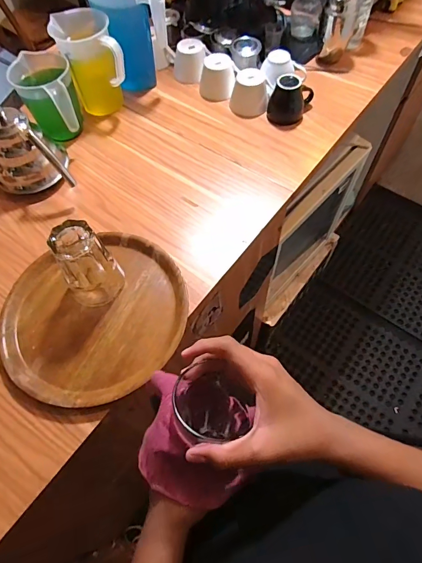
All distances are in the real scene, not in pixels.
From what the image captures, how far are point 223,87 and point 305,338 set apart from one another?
3.495ft

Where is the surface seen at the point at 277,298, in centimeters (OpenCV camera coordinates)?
(23.7, 5.9, 128.9)

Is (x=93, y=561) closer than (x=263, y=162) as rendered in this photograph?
No

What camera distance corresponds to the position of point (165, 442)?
0.36m

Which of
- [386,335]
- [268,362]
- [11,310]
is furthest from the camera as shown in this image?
[386,335]

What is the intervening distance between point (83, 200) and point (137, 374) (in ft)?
1.20

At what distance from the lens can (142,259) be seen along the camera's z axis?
0.63 meters

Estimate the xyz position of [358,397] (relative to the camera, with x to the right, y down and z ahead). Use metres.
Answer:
(0.576, 0.454, 1.413)

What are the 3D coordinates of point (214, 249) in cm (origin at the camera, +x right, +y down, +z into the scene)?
(0.6, -5.6, 63.8)

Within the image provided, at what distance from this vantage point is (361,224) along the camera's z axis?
180.0 centimetres

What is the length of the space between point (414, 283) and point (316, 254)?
57.4cm

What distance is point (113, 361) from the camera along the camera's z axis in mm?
544

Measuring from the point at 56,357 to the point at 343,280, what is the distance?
139.3 cm

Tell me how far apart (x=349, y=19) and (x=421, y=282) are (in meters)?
1.20

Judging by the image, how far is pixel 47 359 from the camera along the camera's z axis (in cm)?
54.9

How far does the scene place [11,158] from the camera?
66.2 centimetres

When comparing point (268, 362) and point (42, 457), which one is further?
point (42, 457)

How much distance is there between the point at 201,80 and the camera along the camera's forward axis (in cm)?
83.2

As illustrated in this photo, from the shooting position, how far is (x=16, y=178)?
689mm

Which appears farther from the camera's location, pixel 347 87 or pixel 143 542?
pixel 347 87

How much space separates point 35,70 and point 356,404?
57.26 inches

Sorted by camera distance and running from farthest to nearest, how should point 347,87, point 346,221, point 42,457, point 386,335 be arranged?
point 346,221
point 386,335
point 347,87
point 42,457

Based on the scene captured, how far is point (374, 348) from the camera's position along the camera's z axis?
59.60 inches
